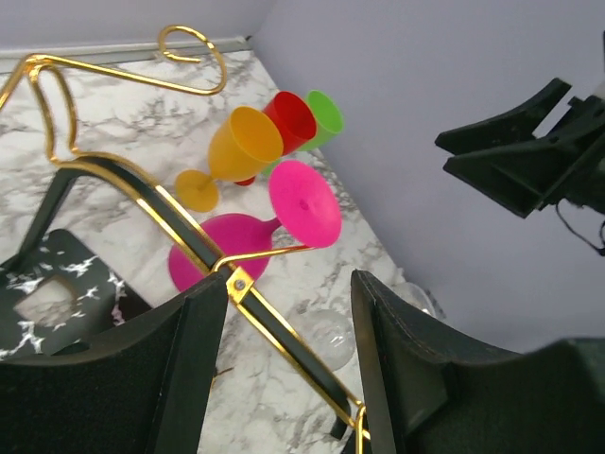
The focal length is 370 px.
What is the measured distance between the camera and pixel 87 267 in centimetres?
42.0

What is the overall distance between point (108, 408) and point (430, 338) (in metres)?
0.06

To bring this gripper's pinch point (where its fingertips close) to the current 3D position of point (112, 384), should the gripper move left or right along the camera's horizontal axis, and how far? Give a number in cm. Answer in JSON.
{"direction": "left", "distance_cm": 2.5}

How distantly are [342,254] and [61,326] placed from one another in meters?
0.51

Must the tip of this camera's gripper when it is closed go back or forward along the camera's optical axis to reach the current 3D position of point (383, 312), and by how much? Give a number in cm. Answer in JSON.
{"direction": "back", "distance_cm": 5.2}

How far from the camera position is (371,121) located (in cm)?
81.1

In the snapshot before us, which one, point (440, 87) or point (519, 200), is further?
point (440, 87)

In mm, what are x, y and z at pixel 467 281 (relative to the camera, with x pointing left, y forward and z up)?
(-374, 855, -114)

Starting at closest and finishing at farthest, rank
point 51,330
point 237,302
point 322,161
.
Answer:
point 237,302 → point 51,330 → point 322,161

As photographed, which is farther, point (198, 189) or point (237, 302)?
point (198, 189)

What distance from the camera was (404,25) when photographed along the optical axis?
0.70 meters

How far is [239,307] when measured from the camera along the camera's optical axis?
230 millimetres

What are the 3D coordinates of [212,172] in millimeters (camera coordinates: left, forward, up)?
(131, 516, 83)

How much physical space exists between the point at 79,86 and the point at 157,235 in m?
0.24

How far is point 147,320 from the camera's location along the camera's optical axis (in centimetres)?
9.3

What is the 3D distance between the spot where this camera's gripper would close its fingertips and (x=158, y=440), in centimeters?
7.9

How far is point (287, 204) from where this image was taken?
0.28m

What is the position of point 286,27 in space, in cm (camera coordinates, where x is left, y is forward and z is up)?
(4.3, 82.2, 45.6)

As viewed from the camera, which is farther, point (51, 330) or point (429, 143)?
point (429, 143)

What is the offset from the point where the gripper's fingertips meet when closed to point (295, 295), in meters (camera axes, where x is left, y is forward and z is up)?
(0.011, 0.492, -0.091)

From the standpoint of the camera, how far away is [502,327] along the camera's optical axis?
85.8cm

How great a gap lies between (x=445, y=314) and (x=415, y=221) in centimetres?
25.9

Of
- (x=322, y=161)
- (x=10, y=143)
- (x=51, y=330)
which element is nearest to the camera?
(x=51, y=330)

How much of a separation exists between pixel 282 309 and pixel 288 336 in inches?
14.52

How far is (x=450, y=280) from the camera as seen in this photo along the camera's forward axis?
87.7 centimetres

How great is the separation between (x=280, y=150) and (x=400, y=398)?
45.3 centimetres

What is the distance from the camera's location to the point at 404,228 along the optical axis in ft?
2.89
